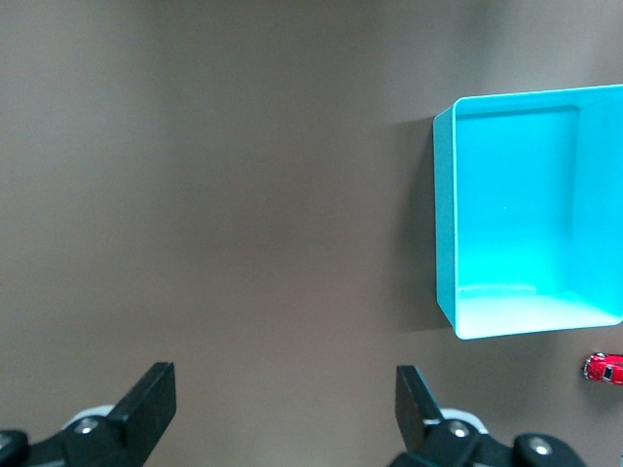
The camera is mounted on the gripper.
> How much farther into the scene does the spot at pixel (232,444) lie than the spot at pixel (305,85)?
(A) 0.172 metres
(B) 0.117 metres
B
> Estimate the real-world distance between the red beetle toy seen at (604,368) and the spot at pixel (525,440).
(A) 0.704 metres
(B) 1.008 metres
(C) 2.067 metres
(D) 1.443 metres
A
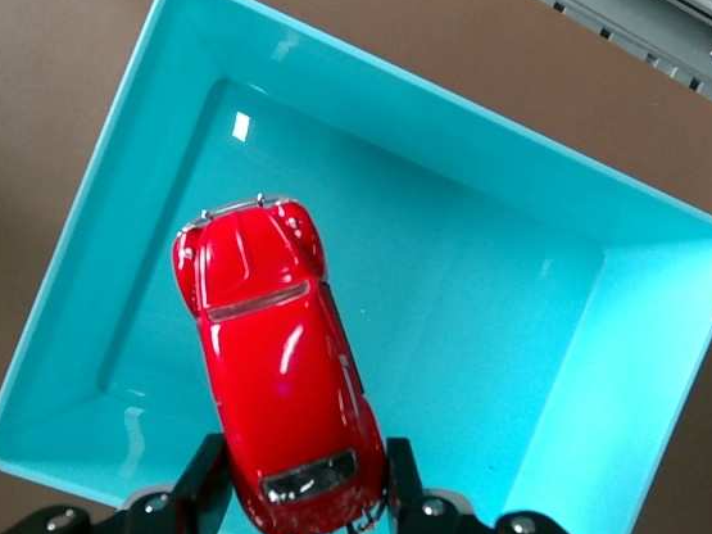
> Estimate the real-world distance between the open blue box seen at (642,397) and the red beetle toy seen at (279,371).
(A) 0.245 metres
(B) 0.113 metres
A
